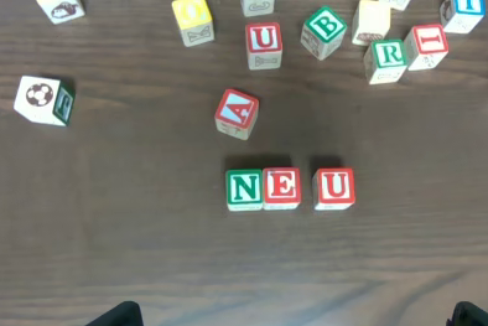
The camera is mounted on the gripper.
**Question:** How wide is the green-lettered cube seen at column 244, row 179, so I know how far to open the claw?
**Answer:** about 2.8 cm

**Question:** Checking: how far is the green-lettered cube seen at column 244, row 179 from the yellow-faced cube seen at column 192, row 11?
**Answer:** about 16.0 cm

